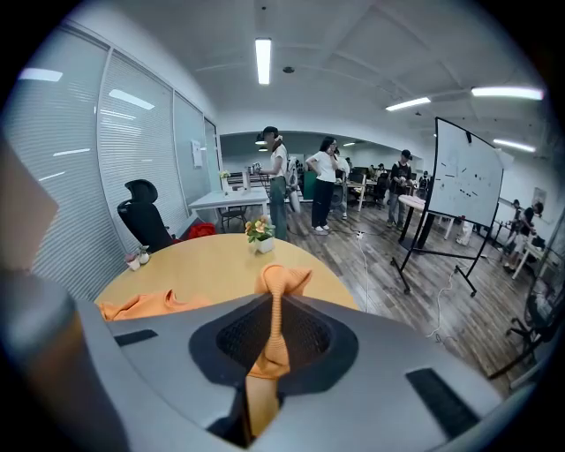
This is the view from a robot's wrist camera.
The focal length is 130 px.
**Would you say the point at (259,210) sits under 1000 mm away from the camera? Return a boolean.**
false

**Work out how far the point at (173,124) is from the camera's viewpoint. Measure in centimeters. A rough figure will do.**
117 cm

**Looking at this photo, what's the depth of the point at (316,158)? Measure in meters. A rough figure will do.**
1.88 m

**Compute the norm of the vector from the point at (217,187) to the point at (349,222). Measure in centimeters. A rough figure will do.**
315 cm

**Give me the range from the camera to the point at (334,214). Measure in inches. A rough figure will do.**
119 in

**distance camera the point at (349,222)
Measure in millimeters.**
2634 mm

